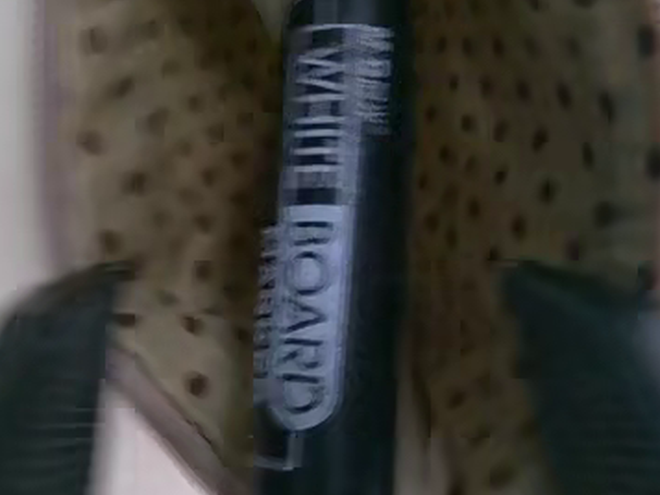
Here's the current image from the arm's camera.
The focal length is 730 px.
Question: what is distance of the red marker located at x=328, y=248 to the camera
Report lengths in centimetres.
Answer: 11.3 centimetres.

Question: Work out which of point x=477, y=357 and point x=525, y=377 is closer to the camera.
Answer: Point x=525, y=377.

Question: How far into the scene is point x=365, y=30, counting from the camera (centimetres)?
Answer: 11.6 centimetres.

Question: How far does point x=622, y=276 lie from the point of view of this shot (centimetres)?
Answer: 10.1 centimetres.

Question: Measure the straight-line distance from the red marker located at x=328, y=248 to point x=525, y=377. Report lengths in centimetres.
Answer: 3.4 centimetres.

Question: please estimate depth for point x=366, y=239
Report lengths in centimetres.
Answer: 11.4 centimetres.

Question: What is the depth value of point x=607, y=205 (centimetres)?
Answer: 10.6 centimetres.

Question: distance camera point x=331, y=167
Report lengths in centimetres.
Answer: 11.5 centimetres.

